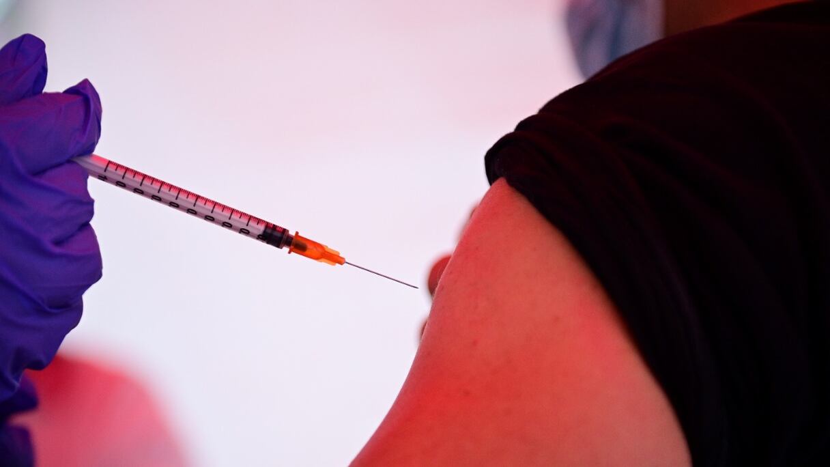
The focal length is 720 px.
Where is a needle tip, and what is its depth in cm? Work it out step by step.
Location: (380, 274)
Opposite edges: (345, 261), (417, 287)
Size in the image = sqrt((417 - 345)**2 + (287 - 261)**2) = 77 px
Actual size ~ 2.6 cm
Distance from the camera = focal length * actual size / size in the image = 720 * 2.6 / 77 = 24.3 cm
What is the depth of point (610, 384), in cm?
11.3
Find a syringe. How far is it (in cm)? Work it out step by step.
Location: (211, 211)
Opposite edges: (75, 159), (413, 286)
Size in the image = sqrt((413 - 75)**2 + (286 - 159)**2) = 361 px
Actual size ~ 10.4 cm
Distance from the camera = focal length * actual size / size in the image = 720 * 10.4 / 361 = 20.7 cm
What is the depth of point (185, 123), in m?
0.254
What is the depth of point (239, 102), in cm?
25.6
